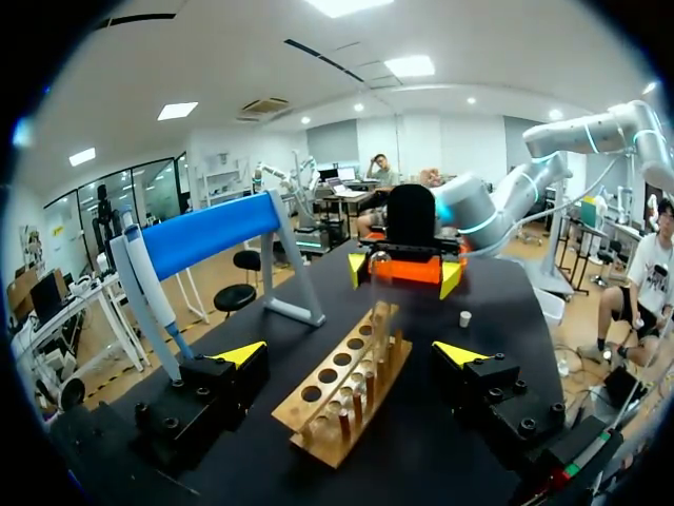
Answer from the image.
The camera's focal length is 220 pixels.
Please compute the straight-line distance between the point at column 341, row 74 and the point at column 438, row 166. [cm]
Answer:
309 centimeters.
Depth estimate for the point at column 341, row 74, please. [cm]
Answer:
241 centimeters.
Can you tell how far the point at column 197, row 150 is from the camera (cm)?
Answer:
334 centimeters.
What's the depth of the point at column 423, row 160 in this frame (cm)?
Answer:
464 centimeters.
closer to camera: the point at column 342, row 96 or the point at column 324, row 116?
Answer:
The point at column 342, row 96.
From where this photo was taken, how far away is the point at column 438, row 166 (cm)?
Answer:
453 centimeters.
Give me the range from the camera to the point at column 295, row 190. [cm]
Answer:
281 centimeters.
